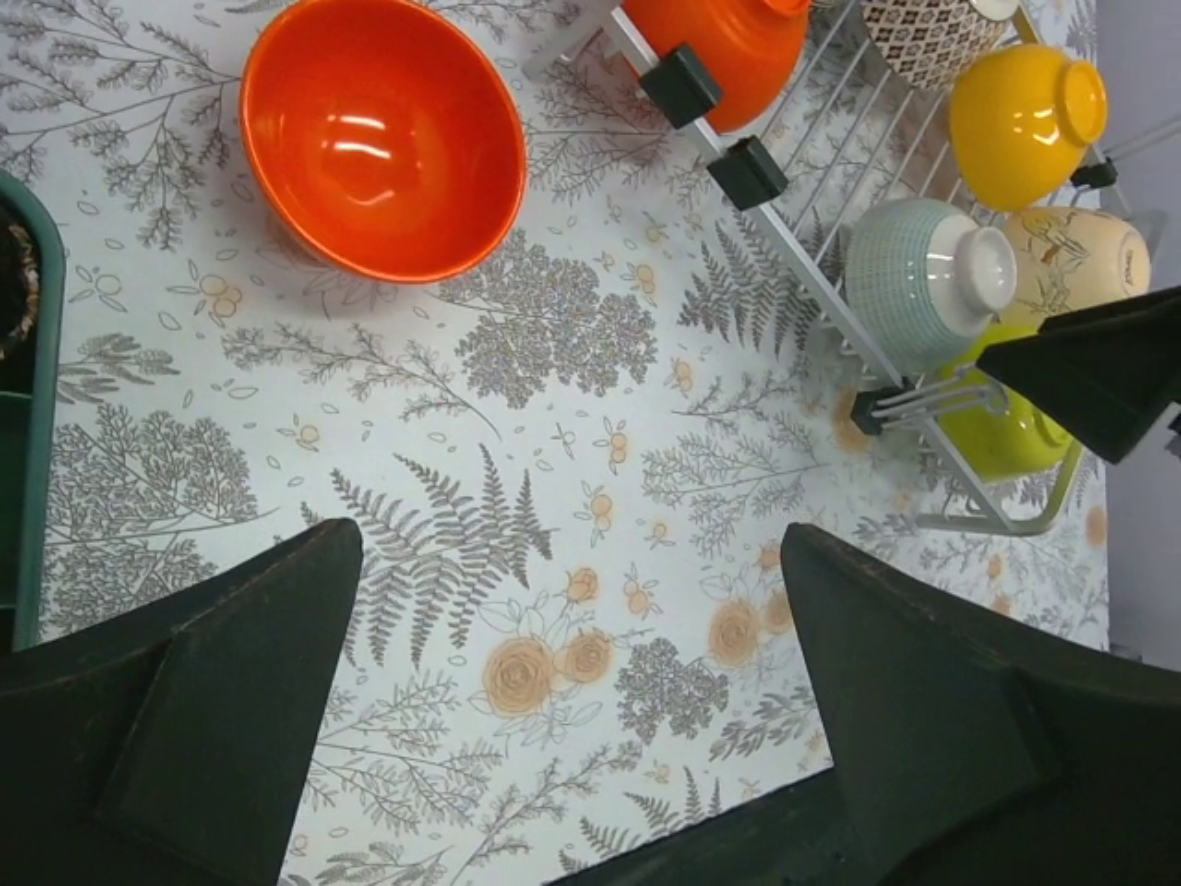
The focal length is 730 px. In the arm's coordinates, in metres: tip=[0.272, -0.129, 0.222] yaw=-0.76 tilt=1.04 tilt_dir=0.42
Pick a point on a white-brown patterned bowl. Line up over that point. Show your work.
White-brown patterned bowl: pixel (929, 37)
Where the gripper would land: (325, 508)
Error right in the picture ≈ 0.323 m
Error up in the picture ≈ 0.278 m
Picture right, in the arm's axes = (cos(yaw), sin(yaw)) = (cos(-0.76), sin(-0.76)) = (0.725, -0.689)
Picture up, in the arm's axes = (-sin(yaw), cos(yaw)) = (0.689, 0.725)
Move = error right × picture right + error up × picture up = 0.323 × (0.725, -0.689) + 0.278 × (0.689, 0.725) = (0.426, -0.021) m
New position = tip + move = (0.272, -0.129) + (0.426, -0.021) = (0.698, -0.150) m
Length of the move = √(0.426² + (-0.021)²) = 0.427 m
Lined up before moving (within 0.02 m)? 0.427 ≥ 0.02, so no
